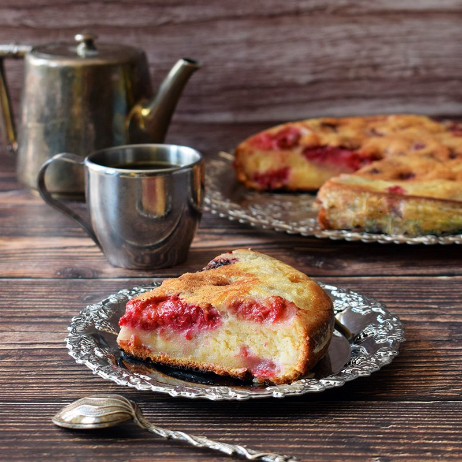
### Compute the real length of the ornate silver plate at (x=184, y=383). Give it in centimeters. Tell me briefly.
Estimated 16.1cm.

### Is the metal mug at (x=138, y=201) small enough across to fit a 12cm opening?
yes

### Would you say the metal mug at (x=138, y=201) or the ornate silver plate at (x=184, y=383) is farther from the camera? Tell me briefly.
The metal mug, I'd say.

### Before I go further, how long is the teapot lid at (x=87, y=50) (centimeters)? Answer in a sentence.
I'd guess 7.9cm.

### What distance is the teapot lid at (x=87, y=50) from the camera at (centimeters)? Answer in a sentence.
That's 80.8cm.

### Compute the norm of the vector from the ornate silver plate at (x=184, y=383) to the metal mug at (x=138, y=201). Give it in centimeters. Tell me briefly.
Best guess: 17.0cm.

